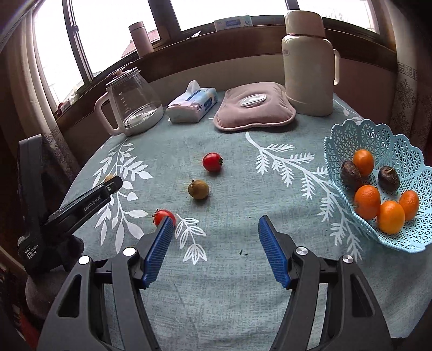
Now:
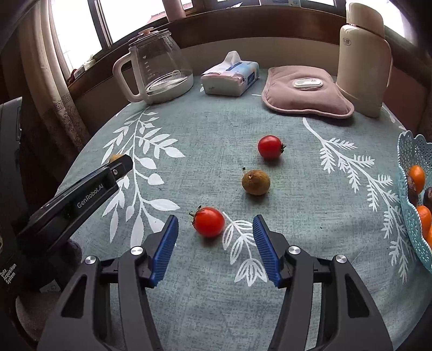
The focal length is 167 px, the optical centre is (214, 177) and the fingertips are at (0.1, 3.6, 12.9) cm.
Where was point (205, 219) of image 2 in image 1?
[160, 217]
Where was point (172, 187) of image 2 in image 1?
[143, 200]
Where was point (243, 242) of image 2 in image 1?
[188, 232]
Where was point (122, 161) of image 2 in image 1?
[114, 180]
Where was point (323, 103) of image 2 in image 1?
[264, 115]
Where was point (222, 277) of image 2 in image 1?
[175, 259]
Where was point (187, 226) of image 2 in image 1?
[153, 226]
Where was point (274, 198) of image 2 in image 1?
[213, 199]
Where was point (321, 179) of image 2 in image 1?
[254, 180]
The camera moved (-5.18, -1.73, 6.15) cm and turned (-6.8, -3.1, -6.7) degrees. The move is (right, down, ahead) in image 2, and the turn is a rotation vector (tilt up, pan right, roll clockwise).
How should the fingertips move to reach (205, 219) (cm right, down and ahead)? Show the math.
Match in image 1: (160, 217)
Lens distortion: too large to triangulate
Depth ≈ 13.8 cm
Right of the camera = (x − centre x) × depth / focal length = (205 − 214) × 13.8 / 167 = -0.7 cm
Down from the camera = (y − centre y) × depth / focal length = (219 − 177) × 13.8 / 167 = 3.5 cm
From the fingertips = (right, down, depth) − fingertips = (-0.7, 3.5, 13.8) − (0.1, 3.6, 12.9) = (-0.8, -0.1, 0.9) cm
If I closed now, would that point be between the fingertips? maybe
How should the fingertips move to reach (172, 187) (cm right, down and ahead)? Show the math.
Match in image 1: (143, 200)
Lens distortion: too large to triangulate
Depth ≈ 19.6 cm
Right of the camera = (x − centre x) × depth / focal length = (172 − 214) × 19.6 / 167 = -4.9 cm
Down from the camera = (y − centre y) × depth / focal length = (187 − 177) × 19.6 / 167 = 1.2 cm
From the fingertips = (right, down, depth) − fingertips = (-4.9, 1.2, 19.6) − (0.1, 3.6, 12.9) = (-5.0, -2.4, 6.7) cm
If I closed now, would that point be between the fingertips? no
